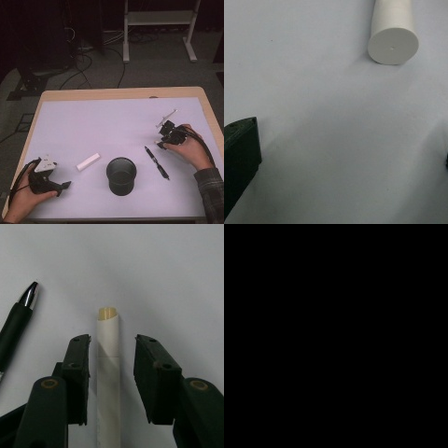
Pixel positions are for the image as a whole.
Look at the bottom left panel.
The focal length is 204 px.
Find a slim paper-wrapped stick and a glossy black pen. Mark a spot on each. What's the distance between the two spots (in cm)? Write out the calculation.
Slim paper-wrapped stick: pixel (108, 364), depth ≈ 9.3 cm
Glossy black pen: pixel (4, 347), depth ≈ 11.1 cm
Difference across the image ≈ 5.6 cm
Depth difference = 11.1 − 9.3 = 1.8 cm
Total distance = √(difference across the image² + depth difference²) = √(5.6² + 1.8²) = 5.9 cm
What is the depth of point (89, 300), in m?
0.128
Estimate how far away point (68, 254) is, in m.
0.131
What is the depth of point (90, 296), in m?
0.128
